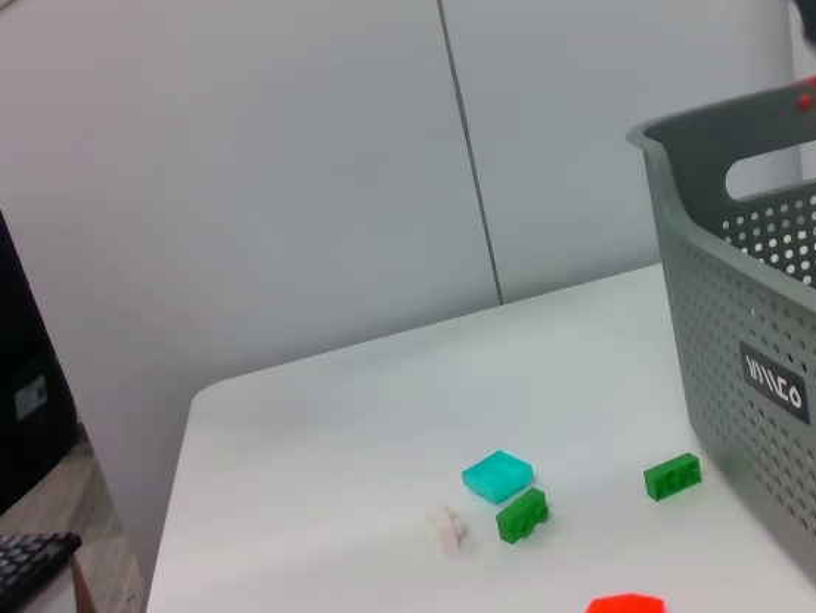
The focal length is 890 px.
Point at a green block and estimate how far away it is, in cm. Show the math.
Pixel: (680, 473)
Opposite edges: (647, 488), (698, 466)
Apparent span = sqrt((698 - 647)**2 + (488 - 466)**2) = 56 px
Physical span ~ 3.4 cm
Depth = focal length * physical span / apparent span = 890 * 3.4 / 56 = 54.0 cm
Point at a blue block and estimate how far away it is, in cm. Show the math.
Pixel: (499, 476)
Opposite edges: (475, 491), (522, 462)
Apparent span = sqrt((522 - 475)**2 + (491 - 462)**2) = 55 px
Physical span ~ 3.5 cm
Depth = focal length * physical span / apparent span = 890 * 3.5 / 55 = 56.6 cm
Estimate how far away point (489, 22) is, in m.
0.795
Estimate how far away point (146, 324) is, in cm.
82.6
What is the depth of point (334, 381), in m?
0.767
